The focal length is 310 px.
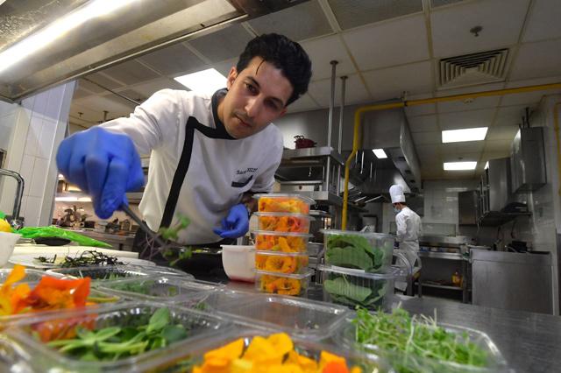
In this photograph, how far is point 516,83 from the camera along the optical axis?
3.50 m

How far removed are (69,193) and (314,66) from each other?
5.72m

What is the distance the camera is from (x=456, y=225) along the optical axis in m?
7.87

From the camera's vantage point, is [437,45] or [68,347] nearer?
[68,347]

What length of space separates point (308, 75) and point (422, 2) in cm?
164

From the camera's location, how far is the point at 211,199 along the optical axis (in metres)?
1.56

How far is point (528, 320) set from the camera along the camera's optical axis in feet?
3.01

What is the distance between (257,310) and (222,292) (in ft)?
0.50

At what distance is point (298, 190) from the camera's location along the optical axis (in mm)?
3742

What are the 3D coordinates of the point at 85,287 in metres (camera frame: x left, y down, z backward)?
(0.37, 0.19, -0.60)

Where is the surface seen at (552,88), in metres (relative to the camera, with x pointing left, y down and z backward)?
(-2.87, -1.03, -3.30)

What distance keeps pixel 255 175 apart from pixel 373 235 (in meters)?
0.92

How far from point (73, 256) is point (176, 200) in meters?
0.49

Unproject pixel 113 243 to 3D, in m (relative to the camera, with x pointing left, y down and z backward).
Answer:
(2.49, 0.86, -4.66)

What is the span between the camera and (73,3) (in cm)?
103

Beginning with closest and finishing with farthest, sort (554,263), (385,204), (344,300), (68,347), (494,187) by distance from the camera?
1. (68,347)
2. (344,300)
3. (554,263)
4. (494,187)
5. (385,204)

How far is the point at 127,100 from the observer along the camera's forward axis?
4.57 meters

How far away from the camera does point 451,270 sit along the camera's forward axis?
557 cm

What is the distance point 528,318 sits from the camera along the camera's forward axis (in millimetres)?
950

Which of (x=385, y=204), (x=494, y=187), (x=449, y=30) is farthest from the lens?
(x=385, y=204)

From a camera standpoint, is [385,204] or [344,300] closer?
[344,300]

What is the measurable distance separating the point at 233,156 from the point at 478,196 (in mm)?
7283

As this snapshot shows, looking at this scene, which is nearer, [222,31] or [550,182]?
[222,31]
